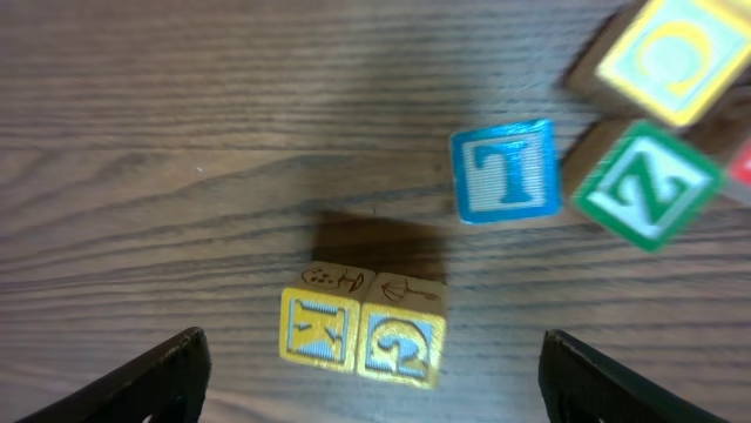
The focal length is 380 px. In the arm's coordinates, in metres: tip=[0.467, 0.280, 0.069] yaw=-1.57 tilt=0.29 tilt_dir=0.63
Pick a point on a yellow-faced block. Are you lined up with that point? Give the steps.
Yellow-faced block: pixel (403, 315)
Where the gripper would land: (400, 262)
Error right in the image ≈ 0.005 m
Error up in the image ≈ -0.008 m
Image right, in the arm's axes = (cos(yaw), sin(yaw)) = (cos(-1.57), sin(-1.57)) = (0.001, -1.000)
Image up, in the arm's axes = (-sin(yaw), cos(yaw)) = (1.000, 0.001)
Move = error right · image right + error up · image up = 0.005 · (0.001, -1.000) + (-0.008) · (1.000, 0.001) = (-0.008, -0.005) m
New position = tip + move = (0.467, 0.280) + (-0.008, -0.005) = (0.459, 0.275) m
Distance to move = √((-0.008)² + (-0.005)²) = 0.009 m
Lined up (within 0.02 m)? 0.009 < 0.02, so yes
